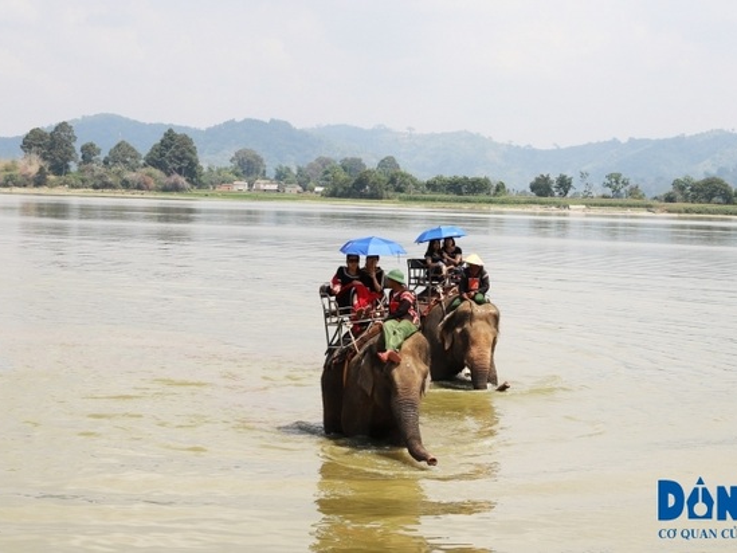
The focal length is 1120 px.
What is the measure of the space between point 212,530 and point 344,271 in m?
5.32

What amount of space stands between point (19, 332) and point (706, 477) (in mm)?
15905

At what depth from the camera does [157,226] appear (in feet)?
245

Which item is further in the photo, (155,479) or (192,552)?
(155,479)

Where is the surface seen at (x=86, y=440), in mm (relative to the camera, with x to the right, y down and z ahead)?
(-3829, 2235, 15266)

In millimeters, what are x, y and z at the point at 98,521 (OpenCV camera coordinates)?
(-2853, 2592, 11883)

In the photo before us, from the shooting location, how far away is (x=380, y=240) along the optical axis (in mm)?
16110

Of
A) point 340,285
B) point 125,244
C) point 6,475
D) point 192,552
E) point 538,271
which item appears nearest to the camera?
point 192,552

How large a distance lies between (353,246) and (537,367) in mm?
8209

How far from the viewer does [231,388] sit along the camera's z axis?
64.7 ft

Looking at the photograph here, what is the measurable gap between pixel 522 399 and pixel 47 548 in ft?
33.8

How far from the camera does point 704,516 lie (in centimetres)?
1308

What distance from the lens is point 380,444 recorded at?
15430mm

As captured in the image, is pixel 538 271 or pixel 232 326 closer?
pixel 232 326

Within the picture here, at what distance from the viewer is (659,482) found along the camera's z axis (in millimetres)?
13794

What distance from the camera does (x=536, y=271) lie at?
150 ft

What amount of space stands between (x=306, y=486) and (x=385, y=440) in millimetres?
2178

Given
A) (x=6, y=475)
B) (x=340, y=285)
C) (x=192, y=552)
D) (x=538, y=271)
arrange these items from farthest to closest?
1. (x=538, y=271)
2. (x=340, y=285)
3. (x=6, y=475)
4. (x=192, y=552)

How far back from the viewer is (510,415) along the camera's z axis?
18.1 metres

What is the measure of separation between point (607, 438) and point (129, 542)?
802 cm

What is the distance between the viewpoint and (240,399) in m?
18.8

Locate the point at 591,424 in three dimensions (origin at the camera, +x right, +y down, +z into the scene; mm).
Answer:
(3514, 2340, 17532)

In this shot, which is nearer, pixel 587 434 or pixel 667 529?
pixel 667 529
